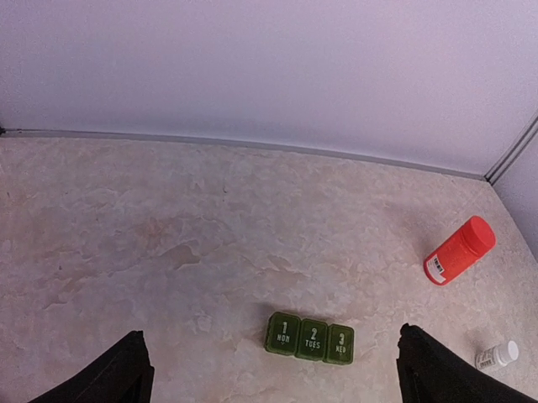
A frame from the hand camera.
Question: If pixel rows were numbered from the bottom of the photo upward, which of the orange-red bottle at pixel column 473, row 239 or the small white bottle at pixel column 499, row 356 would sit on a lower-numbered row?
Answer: the small white bottle

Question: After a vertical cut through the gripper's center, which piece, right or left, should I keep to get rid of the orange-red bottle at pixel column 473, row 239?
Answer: left

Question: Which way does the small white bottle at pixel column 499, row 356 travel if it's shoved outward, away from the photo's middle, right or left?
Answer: right

